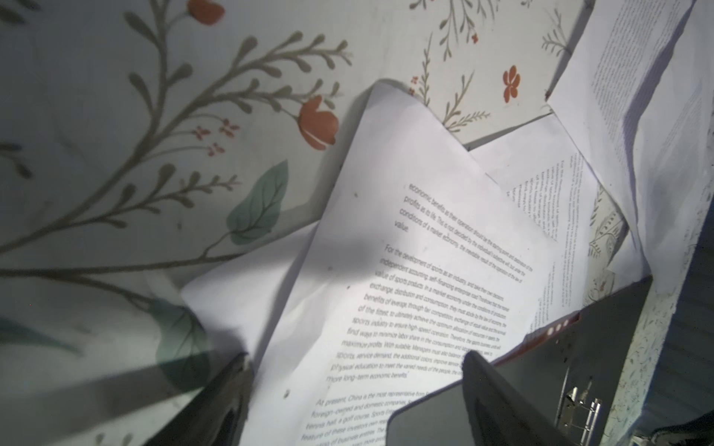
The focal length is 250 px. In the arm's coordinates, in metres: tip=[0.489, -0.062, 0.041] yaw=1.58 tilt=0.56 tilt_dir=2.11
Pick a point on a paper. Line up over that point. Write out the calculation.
Paper: at (534, 161)
Spot straight below the gripper: (330, 332)
Offset right in the image ≈ 0.146 m
Offset up in the image ≈ 0.074 m
Image right, in the arm's axes = (cos(yaw), sin(yaw)) = (cos(1.58), sin(1.58)) = (-0.009, 1.000)
Image up, in the arm's axes = (-sin(yaw), cos(yaw)) = (-1.000, -0.009)
Move = offset right × image right + offset up × image up = 0.146 × (-0.009, 1.000) + 0.074 × (-1.000, -0.009) = (-0.075, 0.145) m
New position = tip + move = (0.489, -0.062) + (-0.075, 0.145) = (0.414, 0.083) m
Distance to move = √((-0.075)² + 0.145²) = 0.163 m
Already lined up (within 0.02 m)? 0.163 ≥ 0.02, so no
